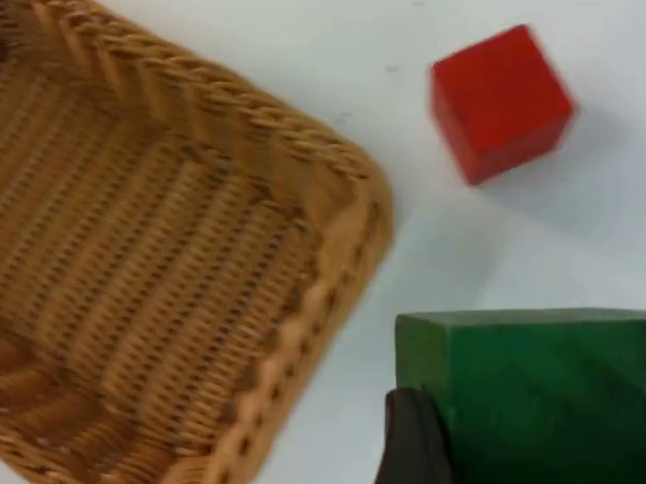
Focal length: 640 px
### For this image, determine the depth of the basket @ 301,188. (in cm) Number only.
31.2

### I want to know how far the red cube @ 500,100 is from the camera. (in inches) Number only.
11.3

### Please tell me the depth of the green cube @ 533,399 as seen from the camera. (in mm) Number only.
99

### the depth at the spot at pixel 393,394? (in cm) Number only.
11.2

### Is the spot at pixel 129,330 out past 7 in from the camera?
Yes

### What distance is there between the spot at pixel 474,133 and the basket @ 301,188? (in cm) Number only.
8.4

